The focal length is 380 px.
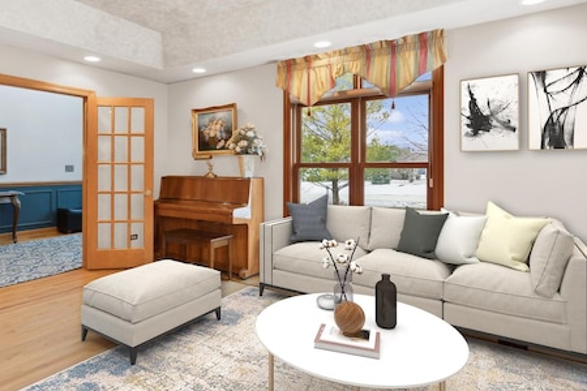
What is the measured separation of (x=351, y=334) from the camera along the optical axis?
2.00m

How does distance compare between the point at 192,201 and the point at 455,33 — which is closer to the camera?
the point at 455,33

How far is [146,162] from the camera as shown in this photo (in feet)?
15.3

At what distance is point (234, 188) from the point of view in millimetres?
4466

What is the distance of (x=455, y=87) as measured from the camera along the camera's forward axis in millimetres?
3576

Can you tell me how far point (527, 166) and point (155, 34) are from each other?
13.2 feet

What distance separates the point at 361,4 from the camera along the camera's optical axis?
3.19 m

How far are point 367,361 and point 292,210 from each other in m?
2.26

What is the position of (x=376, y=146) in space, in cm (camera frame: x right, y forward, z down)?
(84, 410, -53)

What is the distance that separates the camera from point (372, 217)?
3.88 meters

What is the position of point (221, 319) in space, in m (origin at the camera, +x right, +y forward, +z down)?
(-0.61, 3.19, 1.01)

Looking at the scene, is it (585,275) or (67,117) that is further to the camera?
(67,117)

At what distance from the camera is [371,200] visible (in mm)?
4189

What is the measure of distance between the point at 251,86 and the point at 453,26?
2.25 m

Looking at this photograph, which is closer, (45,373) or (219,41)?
(45,373)

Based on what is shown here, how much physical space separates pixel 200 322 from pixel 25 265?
2.90 m

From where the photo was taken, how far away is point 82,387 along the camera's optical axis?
2.14m

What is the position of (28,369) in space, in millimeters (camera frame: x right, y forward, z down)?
(-1653, 2292, 1078)

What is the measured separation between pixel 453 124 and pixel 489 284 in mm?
1480

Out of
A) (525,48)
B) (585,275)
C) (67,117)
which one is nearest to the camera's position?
(585,275)

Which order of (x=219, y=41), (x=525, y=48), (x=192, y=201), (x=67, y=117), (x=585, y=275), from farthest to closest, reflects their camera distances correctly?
(x=67, y=117) → (x=192, y=201) → (x=219, y=41) → (x=525, y=48) → (x=585, y=275)

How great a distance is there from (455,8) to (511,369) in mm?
2562

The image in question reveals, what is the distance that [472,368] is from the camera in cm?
266
